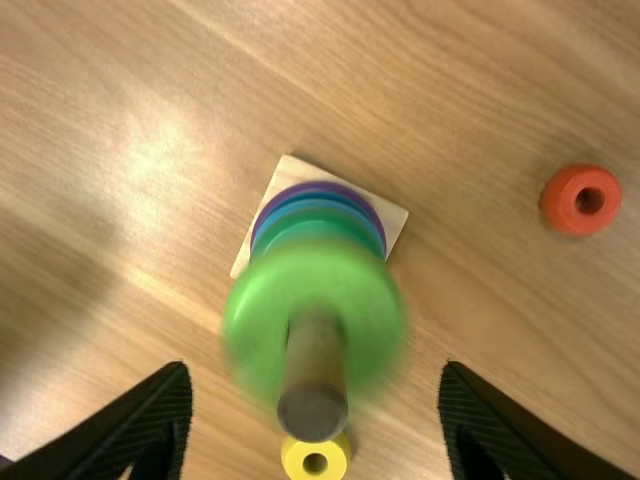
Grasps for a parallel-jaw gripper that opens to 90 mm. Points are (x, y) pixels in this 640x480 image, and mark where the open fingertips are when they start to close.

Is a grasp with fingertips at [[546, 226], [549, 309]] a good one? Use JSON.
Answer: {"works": false, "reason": "finger_hits_object"}

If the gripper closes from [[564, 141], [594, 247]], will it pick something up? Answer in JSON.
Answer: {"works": true}

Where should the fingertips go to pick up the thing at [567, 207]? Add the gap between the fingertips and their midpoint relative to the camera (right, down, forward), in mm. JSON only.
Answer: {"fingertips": [[559, 248], [585, 147]], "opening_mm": 65, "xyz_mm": [165, -27, 245]}

